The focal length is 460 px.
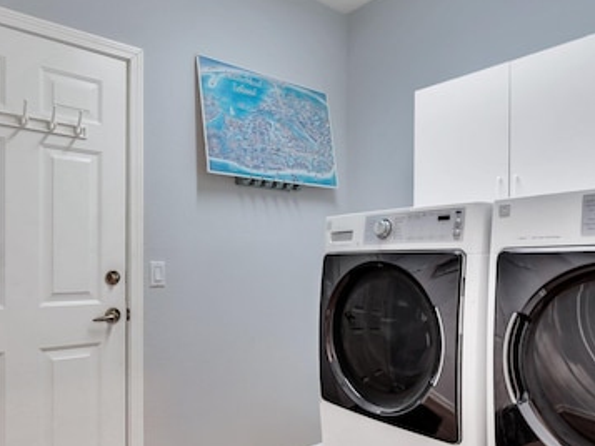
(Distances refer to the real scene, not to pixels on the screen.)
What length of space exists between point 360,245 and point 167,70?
1.28 metres

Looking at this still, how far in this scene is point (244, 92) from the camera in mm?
2399

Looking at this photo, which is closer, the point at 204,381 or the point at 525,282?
the point at 525,282

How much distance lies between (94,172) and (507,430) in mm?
1769

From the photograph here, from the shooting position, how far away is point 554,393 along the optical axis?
108cm

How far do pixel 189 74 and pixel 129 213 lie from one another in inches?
28.9

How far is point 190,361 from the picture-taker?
2.15 meters

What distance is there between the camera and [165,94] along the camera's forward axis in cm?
218

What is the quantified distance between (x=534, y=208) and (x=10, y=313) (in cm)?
181

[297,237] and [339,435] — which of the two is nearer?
[339,435]

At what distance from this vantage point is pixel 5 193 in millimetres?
1743

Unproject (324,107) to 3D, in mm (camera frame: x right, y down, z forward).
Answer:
(160, -668, 2786)

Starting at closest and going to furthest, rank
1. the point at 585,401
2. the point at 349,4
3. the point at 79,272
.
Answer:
the point at 585,401 < the point at 79,272 < the point at 349,4

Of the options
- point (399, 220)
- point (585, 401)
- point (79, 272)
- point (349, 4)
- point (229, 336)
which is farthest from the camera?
point (349, 4)

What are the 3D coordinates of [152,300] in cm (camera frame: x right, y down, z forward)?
(-65, 36, 206)

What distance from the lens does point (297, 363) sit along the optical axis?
257 centimetres

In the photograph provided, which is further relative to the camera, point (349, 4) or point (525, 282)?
point (349, 4)

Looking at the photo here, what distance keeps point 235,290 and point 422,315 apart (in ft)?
3.88

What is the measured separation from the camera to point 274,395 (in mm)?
2446

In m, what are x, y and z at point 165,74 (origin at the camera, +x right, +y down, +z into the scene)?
(-0.60, -0.67, 2.19)

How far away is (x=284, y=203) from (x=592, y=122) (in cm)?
149

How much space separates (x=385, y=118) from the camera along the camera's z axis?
107 inches

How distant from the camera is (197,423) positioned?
84.6 inches
